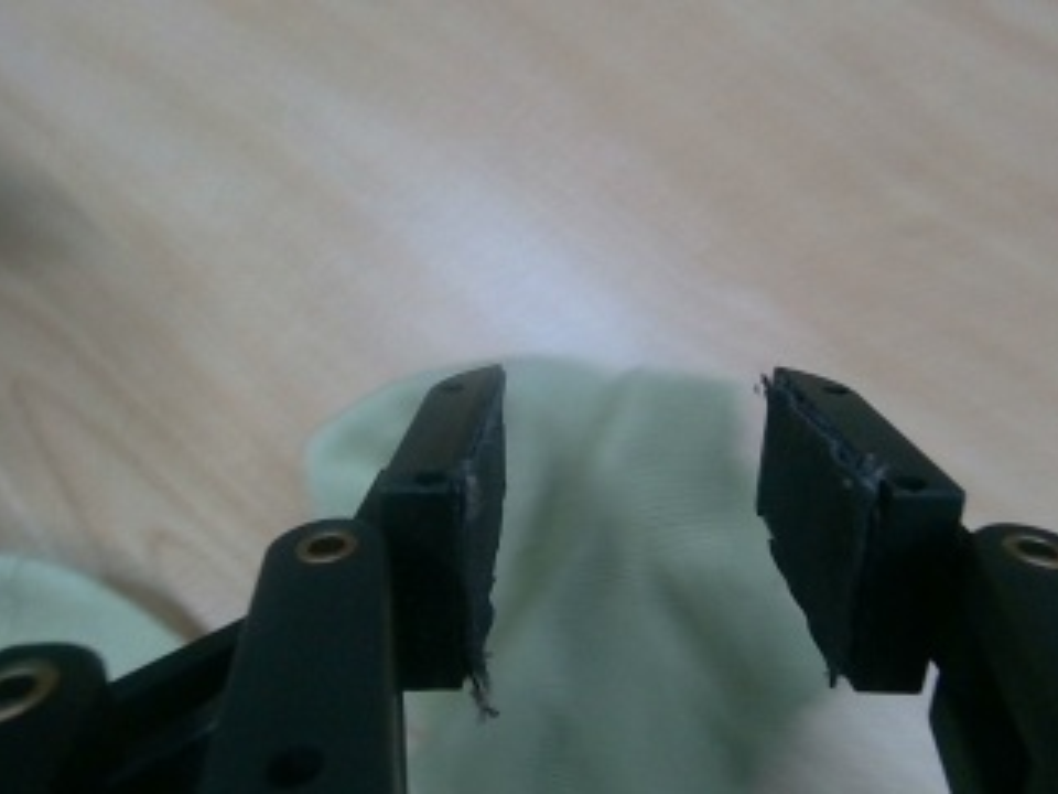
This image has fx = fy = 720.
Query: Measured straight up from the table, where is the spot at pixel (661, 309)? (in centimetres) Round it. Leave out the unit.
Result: 0
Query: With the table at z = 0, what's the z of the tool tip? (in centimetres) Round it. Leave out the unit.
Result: 4
